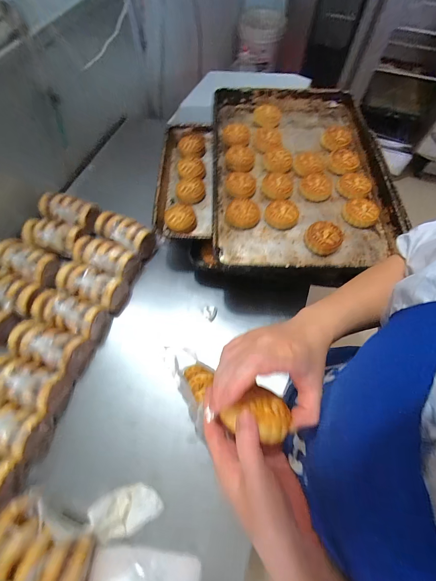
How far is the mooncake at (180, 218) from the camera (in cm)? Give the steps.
Opposite edges: (164, 218), (196, 218)
True span: about 7.9 cm
Apparent span = 196 - 164 = 32 px
Focal length: about 260 px
Distance from the camera = focal length * true span / apparent span = 260 * 7.9 / 32 = 64.2 cm
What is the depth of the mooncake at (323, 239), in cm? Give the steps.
Opposite edges: (304, 239), (343, 239)
True span: about 8.6 cm
Apparent span = 343 - 304 = 39 px
Distance from the camera = focal length * true span / apparent span = 260 * 8.6 / 39 = 57.3 cm
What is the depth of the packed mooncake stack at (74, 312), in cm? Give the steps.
Opposite edges: (33, 300), (108, 328)
True span: about 18.0 cm
Apparent span = sqrt((108 - 33)^2 + (328 - 300)^2) = 80 px
Distance from the camera = focal length * true span / apparent span = 260 * 18.0 / 80 = 58.5 cm
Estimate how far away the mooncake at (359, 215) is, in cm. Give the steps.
Opposite edges: (342, 213), (380, 213)
True span: about 8.6 cm
Apparent span = 380 - 342 = 38 px
Distance from the camera = focal length * true span / apparent span = 260 * 8.6 / 38 = 58.8 cm
